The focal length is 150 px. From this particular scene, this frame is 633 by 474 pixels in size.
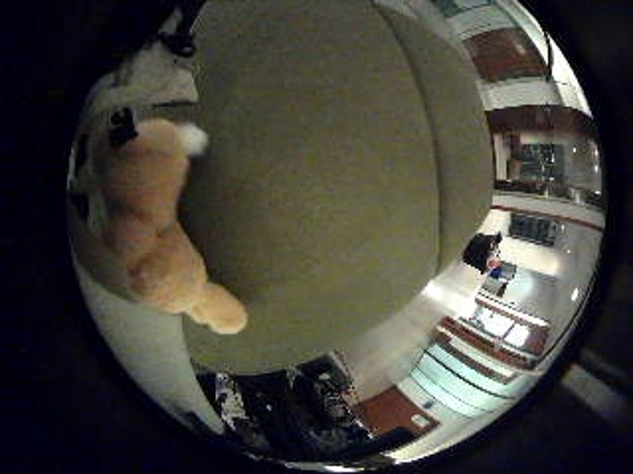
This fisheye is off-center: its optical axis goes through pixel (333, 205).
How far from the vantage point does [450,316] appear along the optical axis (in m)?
1.592

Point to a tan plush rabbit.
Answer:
(149,237)

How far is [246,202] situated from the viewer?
119 millimetres

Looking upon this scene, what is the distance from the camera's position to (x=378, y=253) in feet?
0.629

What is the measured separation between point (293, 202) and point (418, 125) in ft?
0.717

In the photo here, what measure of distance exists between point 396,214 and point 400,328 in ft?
5.243

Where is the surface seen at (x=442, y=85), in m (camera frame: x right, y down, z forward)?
(0.245, -0.266, 0.228)

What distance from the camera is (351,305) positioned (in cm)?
18.6

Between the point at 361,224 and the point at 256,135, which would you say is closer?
the point at 256,135

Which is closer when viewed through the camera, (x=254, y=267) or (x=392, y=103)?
(x=254, y=267)

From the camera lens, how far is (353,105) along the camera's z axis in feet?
0.499

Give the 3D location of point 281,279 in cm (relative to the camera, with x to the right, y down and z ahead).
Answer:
(-5.6, 8.2, 14.2)

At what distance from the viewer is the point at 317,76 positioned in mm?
131

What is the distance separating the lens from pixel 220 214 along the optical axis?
0.361 ft

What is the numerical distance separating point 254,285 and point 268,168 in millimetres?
119

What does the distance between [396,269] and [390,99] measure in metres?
0.255

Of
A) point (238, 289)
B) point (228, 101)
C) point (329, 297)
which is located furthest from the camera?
point (329, 297)

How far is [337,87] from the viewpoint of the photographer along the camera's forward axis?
142 millimetres
